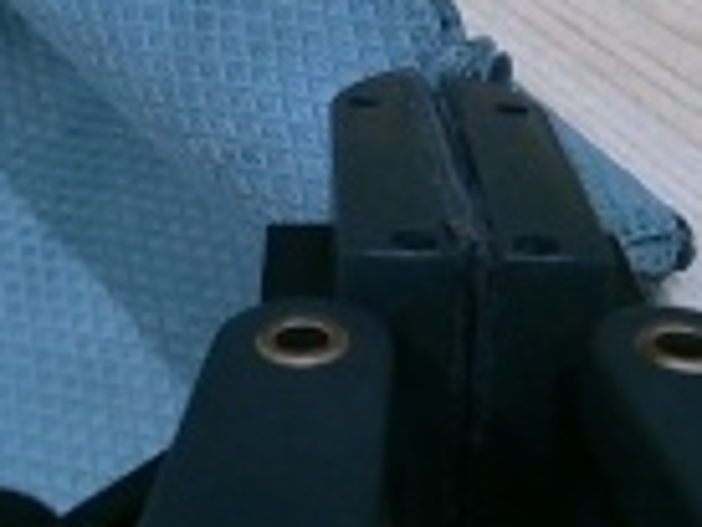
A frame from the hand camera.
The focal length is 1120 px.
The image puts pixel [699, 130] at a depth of 6.7 inches.
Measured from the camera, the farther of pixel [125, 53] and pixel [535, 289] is pixel [125, 53].
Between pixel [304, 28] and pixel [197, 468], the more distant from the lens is pixel [304, 28].
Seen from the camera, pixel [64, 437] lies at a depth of 5.8 inches.
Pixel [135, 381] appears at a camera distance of 6.0 inches.
